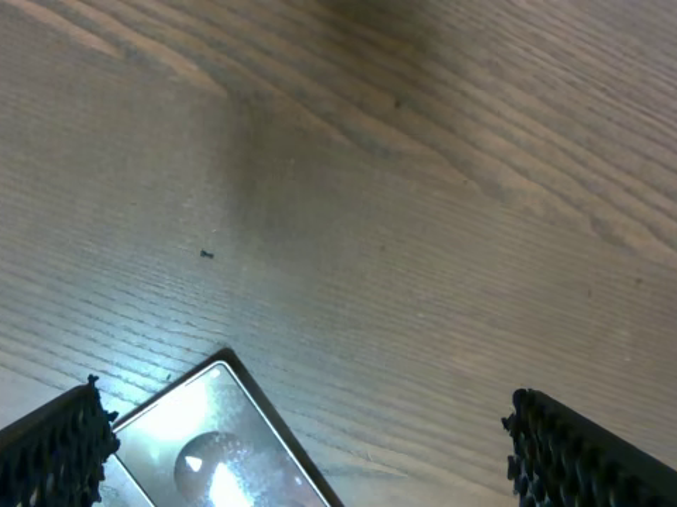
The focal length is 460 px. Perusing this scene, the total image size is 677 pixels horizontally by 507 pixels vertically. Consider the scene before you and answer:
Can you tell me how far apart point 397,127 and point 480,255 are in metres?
0.09

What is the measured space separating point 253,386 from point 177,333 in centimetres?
5.3

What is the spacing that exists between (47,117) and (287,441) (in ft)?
0.73

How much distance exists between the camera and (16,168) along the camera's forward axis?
0.23 metres

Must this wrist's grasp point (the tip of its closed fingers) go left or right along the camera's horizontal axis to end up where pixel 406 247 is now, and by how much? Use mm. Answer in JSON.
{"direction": "right", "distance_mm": 45}

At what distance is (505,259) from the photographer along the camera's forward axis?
291 mm

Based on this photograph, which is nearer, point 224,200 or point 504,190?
point 224,200

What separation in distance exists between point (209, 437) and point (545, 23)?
12.78 inches

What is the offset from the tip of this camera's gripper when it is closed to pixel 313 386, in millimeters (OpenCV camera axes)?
(-10, 44, 173)

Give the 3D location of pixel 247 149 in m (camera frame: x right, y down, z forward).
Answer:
(-0.051, -0.058, 0.257)

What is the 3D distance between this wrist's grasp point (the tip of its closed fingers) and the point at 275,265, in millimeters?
172

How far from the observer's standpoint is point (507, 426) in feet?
0.93

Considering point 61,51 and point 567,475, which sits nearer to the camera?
point 567,475

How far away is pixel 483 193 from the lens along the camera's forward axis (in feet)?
0.94

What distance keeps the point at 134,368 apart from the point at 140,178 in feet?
0.34

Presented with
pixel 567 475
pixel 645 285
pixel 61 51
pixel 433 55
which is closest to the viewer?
pixel 567 475

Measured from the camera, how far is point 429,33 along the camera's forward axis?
277 mm

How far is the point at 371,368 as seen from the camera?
0.28 metres

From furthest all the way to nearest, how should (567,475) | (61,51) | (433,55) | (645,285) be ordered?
(645,285) > (433,55) > (61,51) > (567,475)

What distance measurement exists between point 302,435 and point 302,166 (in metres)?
0.16

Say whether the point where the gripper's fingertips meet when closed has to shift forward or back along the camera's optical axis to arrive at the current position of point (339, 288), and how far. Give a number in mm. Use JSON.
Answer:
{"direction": "forward", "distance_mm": 175}

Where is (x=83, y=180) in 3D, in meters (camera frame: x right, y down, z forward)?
(-0.136, -0.039, 0.239)

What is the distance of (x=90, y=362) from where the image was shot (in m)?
0.24

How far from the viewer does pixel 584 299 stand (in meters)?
0.30

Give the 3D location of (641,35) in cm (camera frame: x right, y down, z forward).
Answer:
(19.9, -14.4, 30.7)

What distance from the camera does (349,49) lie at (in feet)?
0.88

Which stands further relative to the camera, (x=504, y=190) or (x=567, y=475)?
(x=504, y=190)
